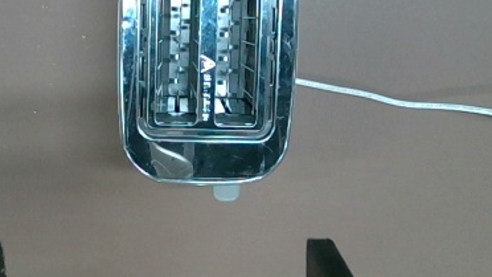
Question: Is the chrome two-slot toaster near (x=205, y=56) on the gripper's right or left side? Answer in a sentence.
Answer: The chrome two-slot toaster near (x=205, y=56) lies to the gripper's right.

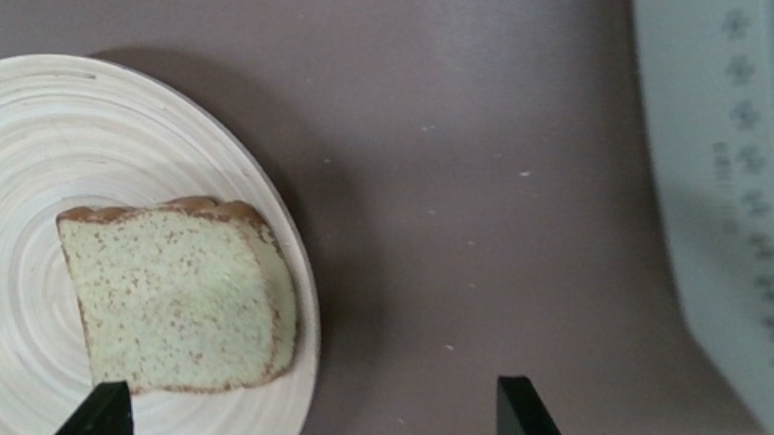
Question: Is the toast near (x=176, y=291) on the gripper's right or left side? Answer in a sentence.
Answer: The toast near (x=176, y=291) lies to the gripper's left.

